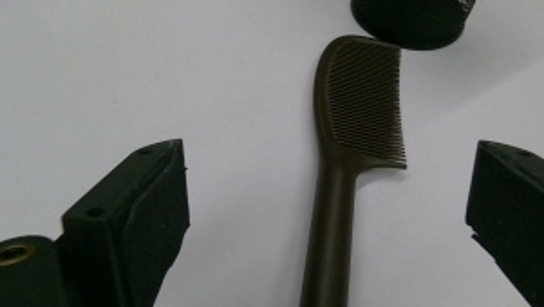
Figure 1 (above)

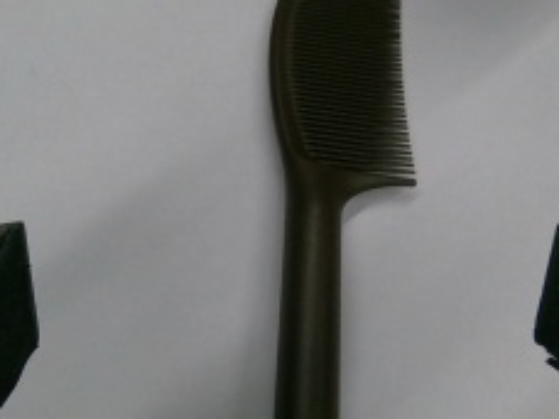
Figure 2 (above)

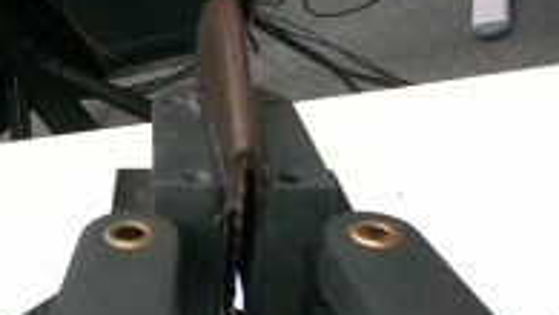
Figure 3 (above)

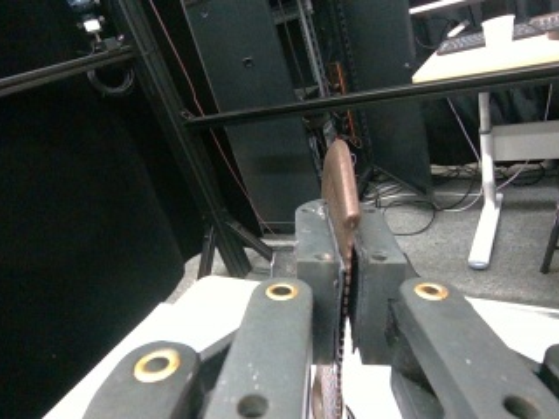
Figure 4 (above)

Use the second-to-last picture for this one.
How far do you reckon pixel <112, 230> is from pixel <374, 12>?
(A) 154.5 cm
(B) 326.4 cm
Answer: A
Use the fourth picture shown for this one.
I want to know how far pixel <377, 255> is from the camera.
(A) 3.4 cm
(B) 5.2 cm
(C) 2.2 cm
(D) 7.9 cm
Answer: D
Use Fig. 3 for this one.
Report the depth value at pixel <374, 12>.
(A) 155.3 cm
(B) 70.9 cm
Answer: A
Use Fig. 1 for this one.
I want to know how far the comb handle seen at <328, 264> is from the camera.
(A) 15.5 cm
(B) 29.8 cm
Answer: A
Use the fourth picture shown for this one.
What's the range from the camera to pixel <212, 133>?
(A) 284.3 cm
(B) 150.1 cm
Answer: B
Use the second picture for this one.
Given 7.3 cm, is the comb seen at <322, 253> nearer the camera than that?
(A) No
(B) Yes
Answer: A
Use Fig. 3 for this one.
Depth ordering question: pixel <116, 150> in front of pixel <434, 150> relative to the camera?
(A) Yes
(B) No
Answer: B
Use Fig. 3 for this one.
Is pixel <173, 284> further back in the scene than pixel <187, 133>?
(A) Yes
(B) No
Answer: B
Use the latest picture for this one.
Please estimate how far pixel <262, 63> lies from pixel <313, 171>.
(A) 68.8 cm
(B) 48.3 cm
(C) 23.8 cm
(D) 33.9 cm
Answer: B
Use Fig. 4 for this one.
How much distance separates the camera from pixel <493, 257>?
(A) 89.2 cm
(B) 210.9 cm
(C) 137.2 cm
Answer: C
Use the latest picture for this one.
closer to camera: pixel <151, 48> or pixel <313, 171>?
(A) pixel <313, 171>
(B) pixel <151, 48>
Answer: B
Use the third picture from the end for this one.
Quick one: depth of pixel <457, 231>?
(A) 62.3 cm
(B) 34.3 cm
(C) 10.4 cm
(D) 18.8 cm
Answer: D
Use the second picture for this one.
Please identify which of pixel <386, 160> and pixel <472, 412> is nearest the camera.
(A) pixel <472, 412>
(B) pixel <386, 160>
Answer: A
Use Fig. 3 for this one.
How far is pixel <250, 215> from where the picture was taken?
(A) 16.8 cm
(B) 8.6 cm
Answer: B
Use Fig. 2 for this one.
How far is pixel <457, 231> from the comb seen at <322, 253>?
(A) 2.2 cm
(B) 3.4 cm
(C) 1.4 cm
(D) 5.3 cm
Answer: D
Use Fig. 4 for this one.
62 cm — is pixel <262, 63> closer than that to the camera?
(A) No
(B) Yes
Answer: A
